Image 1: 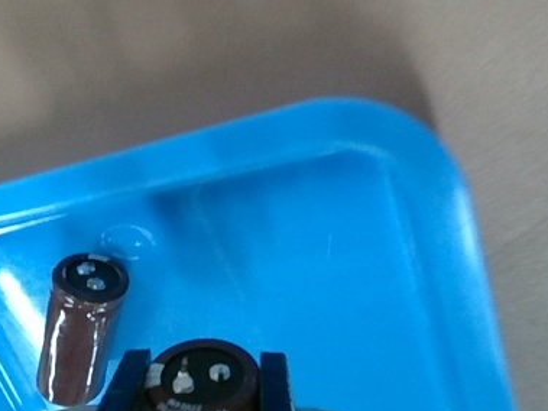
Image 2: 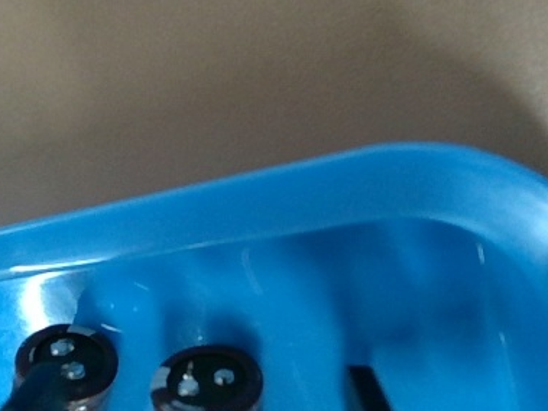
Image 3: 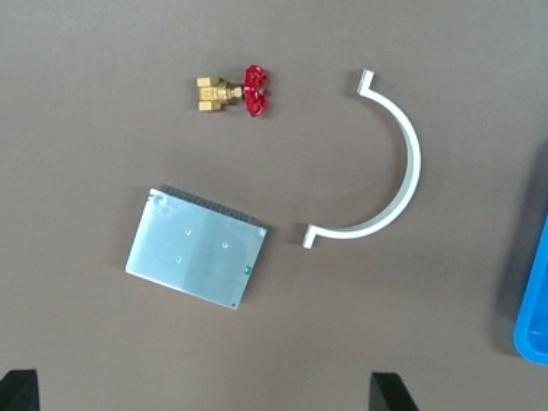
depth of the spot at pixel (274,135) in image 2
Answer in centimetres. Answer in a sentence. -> Looking through the camera, the spot at pixel (274,135) in image 2 is about 13.4 centimetres away.
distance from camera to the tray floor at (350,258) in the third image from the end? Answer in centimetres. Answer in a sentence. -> Seen from the camera, the tray floor at (350,258) in the third image from the end lies at a depth of 20.1 centimetres.
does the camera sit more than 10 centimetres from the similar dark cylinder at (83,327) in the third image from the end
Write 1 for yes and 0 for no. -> 1
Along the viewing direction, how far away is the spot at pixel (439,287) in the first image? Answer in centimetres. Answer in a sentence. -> The spot at pixel (439,287) in the first image sits 17.1 centimetres from the camera.
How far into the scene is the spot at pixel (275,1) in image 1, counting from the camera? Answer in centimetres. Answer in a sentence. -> From the lens, the spot at pixel (275,1) in image 1 is about 17.3 centimetres away.
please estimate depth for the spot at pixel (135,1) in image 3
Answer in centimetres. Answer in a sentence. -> The range from the camera to the spot at pixel (135,1) in image 3 is 57.4 centimetres.
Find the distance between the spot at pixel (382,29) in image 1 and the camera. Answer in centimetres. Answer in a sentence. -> The camera sees the spot at pixel (382,29) in image 1 at a depth of 16.9 centimetres.
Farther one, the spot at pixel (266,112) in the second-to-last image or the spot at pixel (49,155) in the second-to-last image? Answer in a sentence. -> Of the spot at pixel (266,112) in the second-to-last image and the spot at pixel (49,155) in the second-to-last image, the one sitting further away is the spot at pixel (49,155) in the second-to-last image.
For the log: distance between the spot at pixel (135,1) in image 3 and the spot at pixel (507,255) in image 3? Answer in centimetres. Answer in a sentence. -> Taking depth into account, the spot at pixel (135,1) in image 3 and the spot at pixel (507,255) in image 3 are 49.2 centimetres apart.
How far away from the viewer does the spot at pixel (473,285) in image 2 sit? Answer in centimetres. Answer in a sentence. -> The camera depth at the spot at pixel (473,285) in image 2 is 13.2 centimetres.
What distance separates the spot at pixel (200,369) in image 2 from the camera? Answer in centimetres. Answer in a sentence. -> From the lens, the spot at pixel (200,369) in image 2 is about 14.8 centimetres away.
